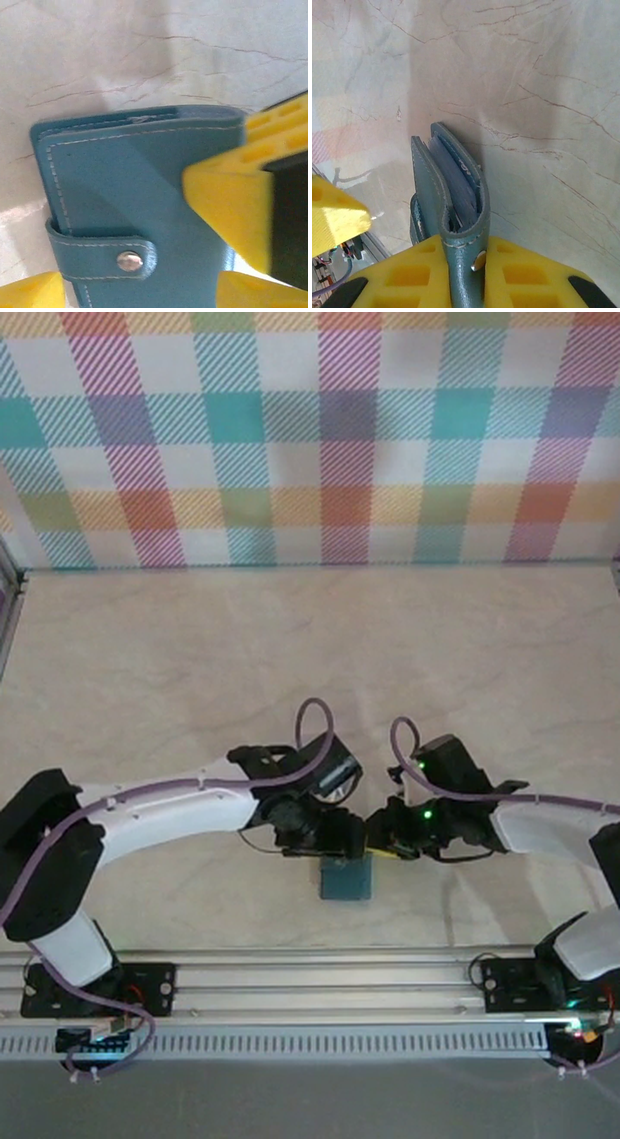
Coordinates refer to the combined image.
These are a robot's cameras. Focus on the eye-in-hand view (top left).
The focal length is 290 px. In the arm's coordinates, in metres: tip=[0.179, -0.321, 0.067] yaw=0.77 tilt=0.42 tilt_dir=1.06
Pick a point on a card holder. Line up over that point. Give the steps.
Card holder: pixel (128, 184)
Where the gripper would land: (116, 249)
Error right in the picture ~ 0.005 m
Error up in the picture ~ 0.026 m
Picture right, in the arm's axes = (cos(yaw), sin(yaw)) = (cos(0.77), sin(0.77)) = (0.718, 0.696)
Picture up, in the arm's axes = (-sin(yaw), cos(yaw)) = (-0.696, 0.718)
Move = error right * picture right + error up * picture up = 0.005 * (0.718, 0.696) + 0.026 * (-0.696, 0.718) = (-0.015, 0.022) m
New position = tip + move = (0.179, -0.321) + (-0.015, 0.022) = (0.164, -0.299) m
Length of the move = sqrt((-0.015)**2 + 0.022**2) = 0.027 m
Lined up before moving (within 0.02 m)? 0.027 >= 0.02, so no
